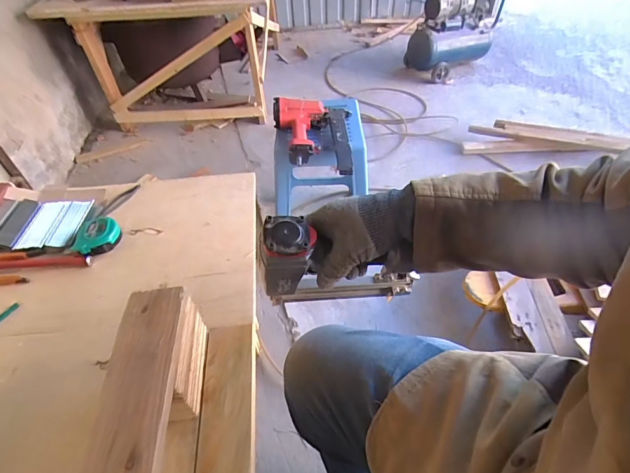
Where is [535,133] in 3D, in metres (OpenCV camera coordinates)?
(0.948, -0.443, 1.599)

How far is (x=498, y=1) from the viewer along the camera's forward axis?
2125mm

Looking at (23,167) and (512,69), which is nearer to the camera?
(23,167)

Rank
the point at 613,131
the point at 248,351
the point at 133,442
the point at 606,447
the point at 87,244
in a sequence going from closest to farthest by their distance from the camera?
the point at 606,447, the point at 133,442, the point at 248,351, the point at 87,244, the point at 613,131

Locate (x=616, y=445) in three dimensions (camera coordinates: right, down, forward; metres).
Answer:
(0.157, 0.109, 0.194)

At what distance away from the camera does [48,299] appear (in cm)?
58.1

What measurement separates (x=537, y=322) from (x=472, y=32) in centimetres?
167.0

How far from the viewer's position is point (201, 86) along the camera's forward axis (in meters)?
1.986

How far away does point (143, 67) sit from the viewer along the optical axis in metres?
1.771

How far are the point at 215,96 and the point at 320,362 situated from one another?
5.504ft

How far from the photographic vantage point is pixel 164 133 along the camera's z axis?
184.1cm

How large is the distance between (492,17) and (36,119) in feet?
7.707

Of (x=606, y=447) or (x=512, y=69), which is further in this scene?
(x=512, y=69)

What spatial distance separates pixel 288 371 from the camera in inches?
24.42

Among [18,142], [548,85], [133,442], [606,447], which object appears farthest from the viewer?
[548,85]

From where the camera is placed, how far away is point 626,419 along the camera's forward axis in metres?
0.197

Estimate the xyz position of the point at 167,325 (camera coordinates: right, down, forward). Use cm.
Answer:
(-16.1, 9.7, 40.6)

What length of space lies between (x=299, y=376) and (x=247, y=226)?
10.63 inches

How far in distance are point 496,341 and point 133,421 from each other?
102.7 centimetres

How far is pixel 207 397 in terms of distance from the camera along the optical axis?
1.482ft

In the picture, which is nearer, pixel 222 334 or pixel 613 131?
pixel 222 334

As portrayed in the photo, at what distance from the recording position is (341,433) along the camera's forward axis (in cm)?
56.6

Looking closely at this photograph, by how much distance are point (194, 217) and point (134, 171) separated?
1.252m
